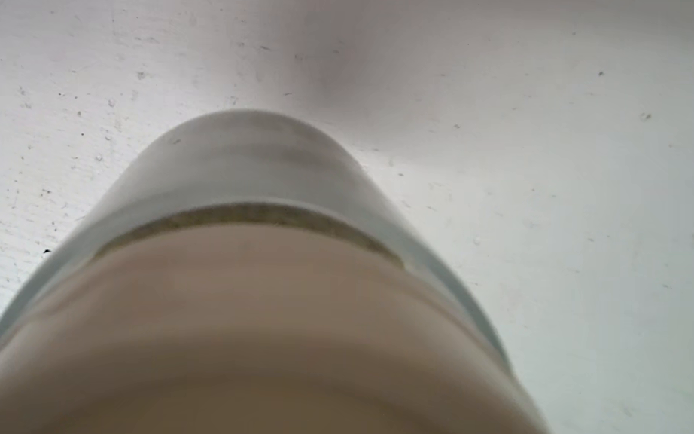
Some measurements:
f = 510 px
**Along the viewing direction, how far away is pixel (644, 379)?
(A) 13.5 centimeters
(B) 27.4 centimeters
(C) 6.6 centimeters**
B

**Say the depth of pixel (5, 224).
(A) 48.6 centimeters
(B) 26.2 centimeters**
B

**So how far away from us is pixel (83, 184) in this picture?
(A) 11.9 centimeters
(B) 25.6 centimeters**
B

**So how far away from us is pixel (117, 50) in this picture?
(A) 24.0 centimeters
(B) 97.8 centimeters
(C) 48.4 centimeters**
A

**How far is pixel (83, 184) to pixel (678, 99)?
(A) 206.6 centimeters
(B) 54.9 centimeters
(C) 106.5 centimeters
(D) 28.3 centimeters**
D

